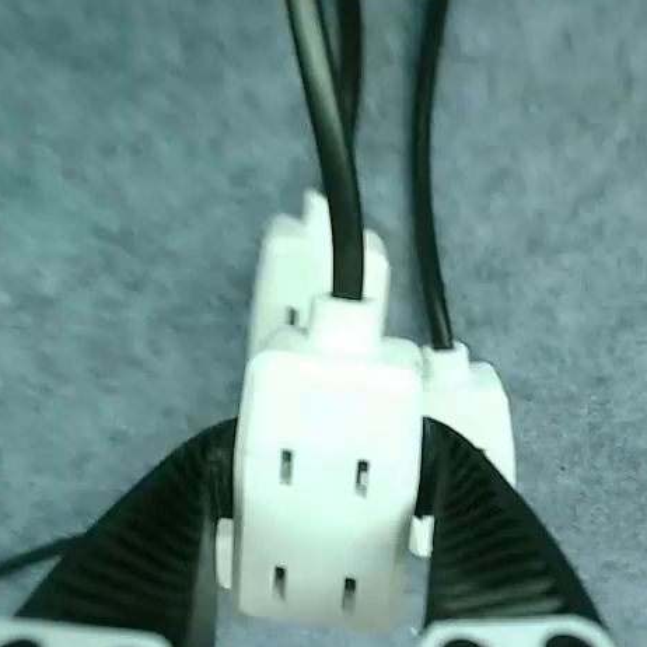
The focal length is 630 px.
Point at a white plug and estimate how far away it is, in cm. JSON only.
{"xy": [329, 416], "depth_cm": 10.1}
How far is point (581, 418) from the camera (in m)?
0.175
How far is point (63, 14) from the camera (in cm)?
12.9
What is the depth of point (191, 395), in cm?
17.4
